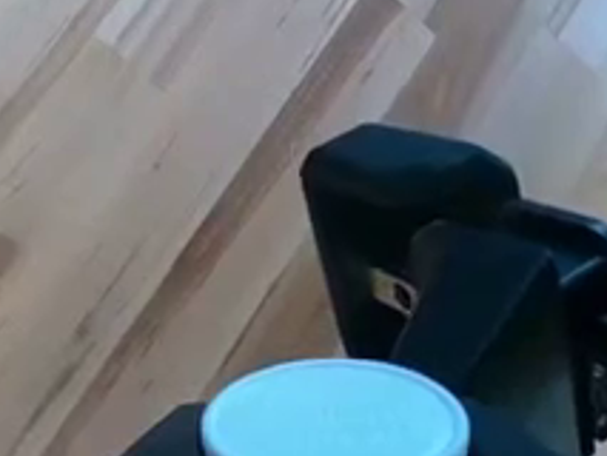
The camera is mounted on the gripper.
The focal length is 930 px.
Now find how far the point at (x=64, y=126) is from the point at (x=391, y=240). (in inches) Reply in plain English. The real-world distance between the point at (x=391, y=240) and the point at (x=64, y=126) is approximately 9.3 in.
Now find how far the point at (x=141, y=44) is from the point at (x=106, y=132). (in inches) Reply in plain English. The real-world distance between the point at (x=106, y=132) and the point at (x=141, y=44) is approximately 1.7 in.
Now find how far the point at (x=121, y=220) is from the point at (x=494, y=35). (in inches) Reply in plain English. The real-world distance between the point at (x=494, y=35) and the point at (x=121, y=220) is approximately 8.6 in.
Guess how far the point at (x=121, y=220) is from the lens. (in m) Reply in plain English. The camera sees the point at (x=121, y=220) at a depth of 0.402 m.
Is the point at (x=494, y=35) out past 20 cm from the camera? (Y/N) Y.
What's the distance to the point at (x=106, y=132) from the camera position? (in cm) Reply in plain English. The point at (x=106, y=132) is at a depth of 40.2 cm.
